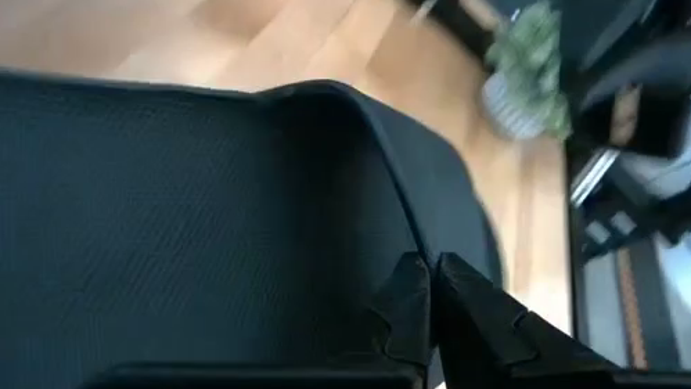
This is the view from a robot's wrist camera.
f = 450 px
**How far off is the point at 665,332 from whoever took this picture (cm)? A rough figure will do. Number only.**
194

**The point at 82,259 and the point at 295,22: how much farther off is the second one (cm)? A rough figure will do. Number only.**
21

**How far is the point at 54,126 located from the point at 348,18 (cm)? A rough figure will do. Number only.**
32

